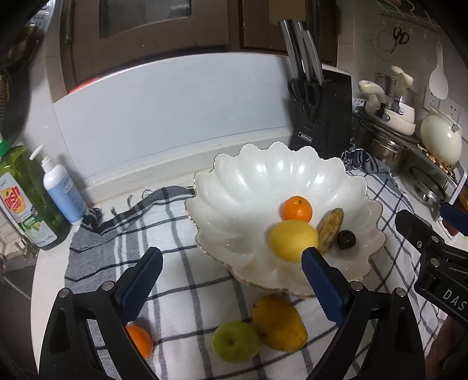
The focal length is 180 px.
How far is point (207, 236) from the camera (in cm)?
20.9
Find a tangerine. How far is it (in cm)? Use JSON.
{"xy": [296, 208], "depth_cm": 24.5}
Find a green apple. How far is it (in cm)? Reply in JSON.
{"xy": [235, 341], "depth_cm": 12.6}
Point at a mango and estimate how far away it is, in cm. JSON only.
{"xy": [279, 321], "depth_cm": 14.4}
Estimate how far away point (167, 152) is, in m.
0.354
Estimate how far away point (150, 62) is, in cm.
22.7
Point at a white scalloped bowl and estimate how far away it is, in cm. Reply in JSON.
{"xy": [263, 181], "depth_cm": 32.9}
